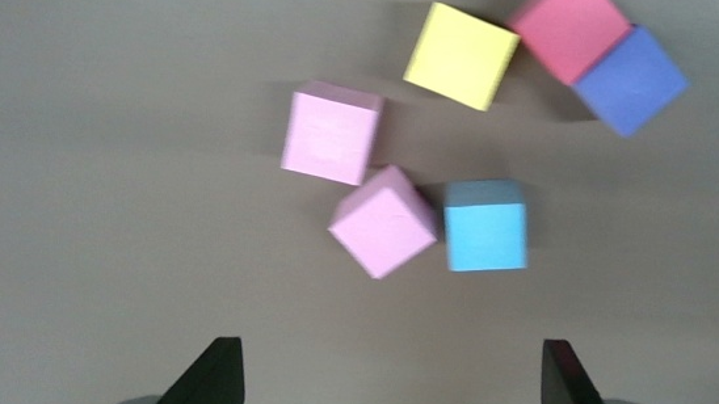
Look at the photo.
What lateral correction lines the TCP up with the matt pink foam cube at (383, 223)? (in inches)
0.9 in to the left

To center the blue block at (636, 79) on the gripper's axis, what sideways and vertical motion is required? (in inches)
6.6 in to the right; 4.5 in up

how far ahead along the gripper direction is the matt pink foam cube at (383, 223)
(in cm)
25.3 cm

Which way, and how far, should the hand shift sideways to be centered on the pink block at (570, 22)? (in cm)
11.4 cm to the right

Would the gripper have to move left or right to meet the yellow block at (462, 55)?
right

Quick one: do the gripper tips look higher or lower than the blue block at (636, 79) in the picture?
lower

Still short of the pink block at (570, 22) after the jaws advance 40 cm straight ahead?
no

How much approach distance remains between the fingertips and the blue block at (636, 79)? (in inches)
8.7 in

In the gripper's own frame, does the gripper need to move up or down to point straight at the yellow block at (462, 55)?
up

